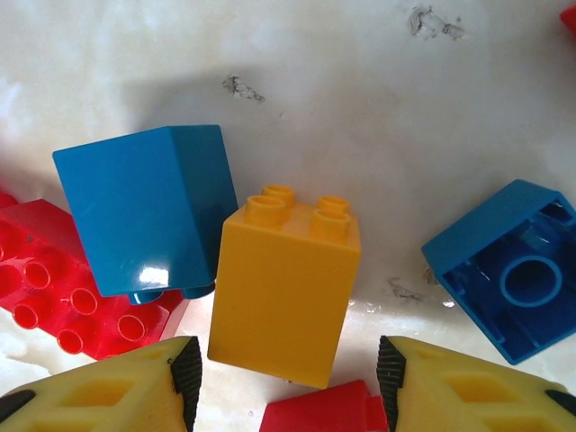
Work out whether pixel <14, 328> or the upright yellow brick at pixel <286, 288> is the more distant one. pixel <14, 328>
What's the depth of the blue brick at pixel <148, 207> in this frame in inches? 3.3 in
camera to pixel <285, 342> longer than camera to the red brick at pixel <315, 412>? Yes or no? no
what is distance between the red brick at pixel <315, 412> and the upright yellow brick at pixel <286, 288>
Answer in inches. 2.4 in
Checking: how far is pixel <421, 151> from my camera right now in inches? 3.9 in
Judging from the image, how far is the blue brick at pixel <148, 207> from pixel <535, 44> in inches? 4.1 in
